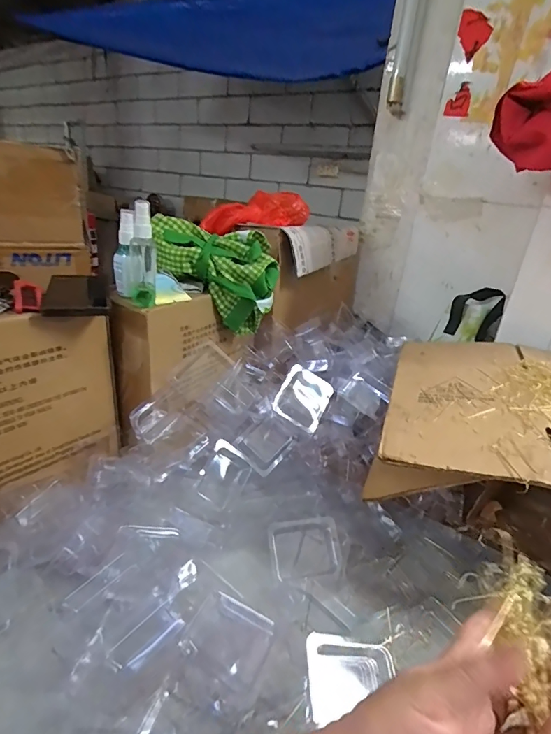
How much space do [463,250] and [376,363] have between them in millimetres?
357

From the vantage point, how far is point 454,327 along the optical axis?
0.817 meters

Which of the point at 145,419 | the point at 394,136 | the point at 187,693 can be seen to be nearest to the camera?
the point at 187,693

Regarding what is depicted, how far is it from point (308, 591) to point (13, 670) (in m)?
0.305

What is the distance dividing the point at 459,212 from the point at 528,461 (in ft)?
2.075

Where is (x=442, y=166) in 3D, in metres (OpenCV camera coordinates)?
(0.350, -0.422, 0.840)

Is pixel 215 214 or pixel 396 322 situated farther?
pixel 396 322

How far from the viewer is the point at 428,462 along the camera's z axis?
1.401ft

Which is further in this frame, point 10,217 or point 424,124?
point 424,124

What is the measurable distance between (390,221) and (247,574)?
811 mm

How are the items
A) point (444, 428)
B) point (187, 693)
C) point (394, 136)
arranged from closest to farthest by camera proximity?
1. point (187, 693)
2. point (444, 428)
3. point (394, 136)

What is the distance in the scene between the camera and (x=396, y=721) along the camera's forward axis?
7.98 inches

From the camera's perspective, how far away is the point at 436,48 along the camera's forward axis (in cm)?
79.5

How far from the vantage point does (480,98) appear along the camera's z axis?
0.775 m

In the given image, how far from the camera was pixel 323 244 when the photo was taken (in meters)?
0.826

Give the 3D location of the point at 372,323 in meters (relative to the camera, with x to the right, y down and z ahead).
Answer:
(0.251, -0.113, 1.034)

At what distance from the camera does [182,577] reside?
459 mm

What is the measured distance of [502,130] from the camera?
595mm

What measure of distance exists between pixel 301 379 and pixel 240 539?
0.798 feet

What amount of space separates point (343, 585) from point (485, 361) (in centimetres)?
38.6

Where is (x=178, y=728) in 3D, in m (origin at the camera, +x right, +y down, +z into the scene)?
(-0.086, 0.320, 0.354)

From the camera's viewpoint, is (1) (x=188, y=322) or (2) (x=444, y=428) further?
(1) (x=188, y=322)

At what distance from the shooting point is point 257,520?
0.582 metres
